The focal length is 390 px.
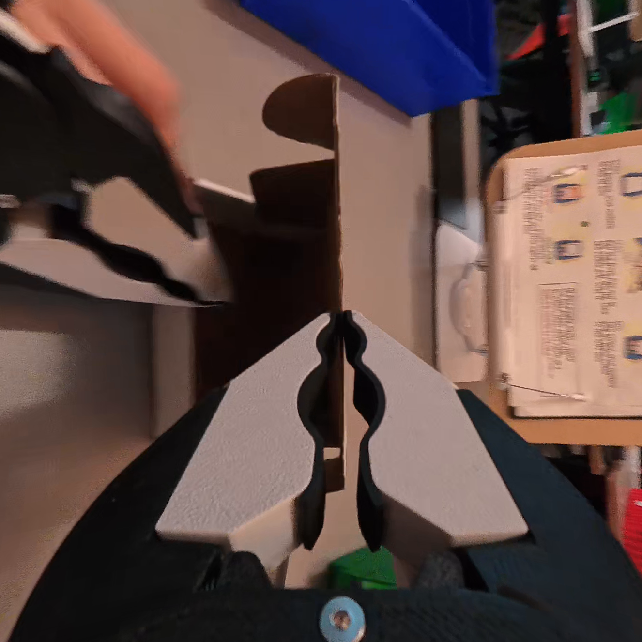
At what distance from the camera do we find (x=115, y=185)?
13.7 cm

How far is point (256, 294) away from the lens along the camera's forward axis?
259 millimetres

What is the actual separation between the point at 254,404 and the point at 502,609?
60 millimetres

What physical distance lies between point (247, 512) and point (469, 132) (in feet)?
2.409

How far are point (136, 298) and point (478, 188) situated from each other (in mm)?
635

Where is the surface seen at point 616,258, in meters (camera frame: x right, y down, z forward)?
(0.322, -0.065, 0.411)

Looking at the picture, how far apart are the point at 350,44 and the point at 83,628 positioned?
0.438 m

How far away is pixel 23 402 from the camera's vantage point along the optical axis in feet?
0.681

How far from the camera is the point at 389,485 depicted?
69 mm

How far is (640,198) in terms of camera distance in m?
0.411

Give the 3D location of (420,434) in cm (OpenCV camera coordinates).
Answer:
(2.2, 2.4, 7.9)

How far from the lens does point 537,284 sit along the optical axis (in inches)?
16.96

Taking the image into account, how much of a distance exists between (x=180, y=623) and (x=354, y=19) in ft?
1.348

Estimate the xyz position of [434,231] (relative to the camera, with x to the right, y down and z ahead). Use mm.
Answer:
(161, -121, 548)

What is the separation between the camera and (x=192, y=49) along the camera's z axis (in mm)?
300

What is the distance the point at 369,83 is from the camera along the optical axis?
0.442 metres

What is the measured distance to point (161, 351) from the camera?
10.26 inches
